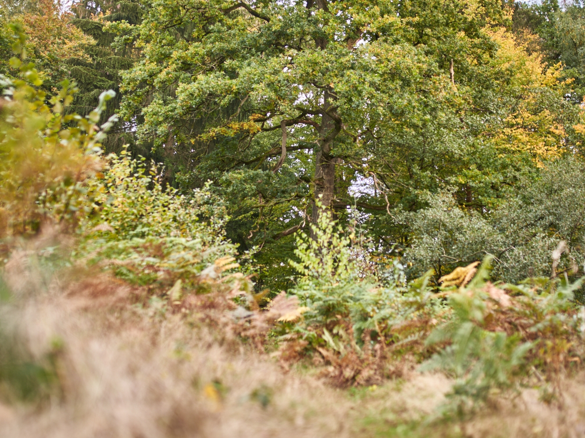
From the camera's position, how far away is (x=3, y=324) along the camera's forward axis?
7.87 feet

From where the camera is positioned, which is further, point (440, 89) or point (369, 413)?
point (440, 89)

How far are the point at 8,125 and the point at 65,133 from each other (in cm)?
68

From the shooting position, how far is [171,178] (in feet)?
62.0

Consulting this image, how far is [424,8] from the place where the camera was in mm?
12539

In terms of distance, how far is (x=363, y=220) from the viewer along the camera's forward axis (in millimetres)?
15906

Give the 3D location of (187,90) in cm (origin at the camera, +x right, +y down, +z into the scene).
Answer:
(-267, -325, 1106)

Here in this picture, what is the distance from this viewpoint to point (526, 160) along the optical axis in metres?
13.8

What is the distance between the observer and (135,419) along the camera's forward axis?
1867mm

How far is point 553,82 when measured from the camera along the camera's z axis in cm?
1939

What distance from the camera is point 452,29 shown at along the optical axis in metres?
12.8

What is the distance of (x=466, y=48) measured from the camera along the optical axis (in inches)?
504

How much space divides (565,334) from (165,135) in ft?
34.5

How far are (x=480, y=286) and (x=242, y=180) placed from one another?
9372 millimetres

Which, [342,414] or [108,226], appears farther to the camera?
[108,226]

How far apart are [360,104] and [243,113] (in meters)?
6.51

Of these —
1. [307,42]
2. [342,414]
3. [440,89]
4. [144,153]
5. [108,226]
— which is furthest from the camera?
[144,153]

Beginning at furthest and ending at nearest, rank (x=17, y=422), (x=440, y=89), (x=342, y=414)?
(x=440, y=89) → (x=342, y=414) → (x=17, y=422)

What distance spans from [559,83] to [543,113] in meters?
8.09

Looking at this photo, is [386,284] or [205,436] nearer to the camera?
[205,436]

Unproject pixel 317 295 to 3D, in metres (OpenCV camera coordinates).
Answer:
(0.31, 0.96, 5.45)

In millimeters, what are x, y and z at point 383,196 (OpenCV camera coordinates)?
(3104, -789, 14961)

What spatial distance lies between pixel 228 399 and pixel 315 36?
1142cm
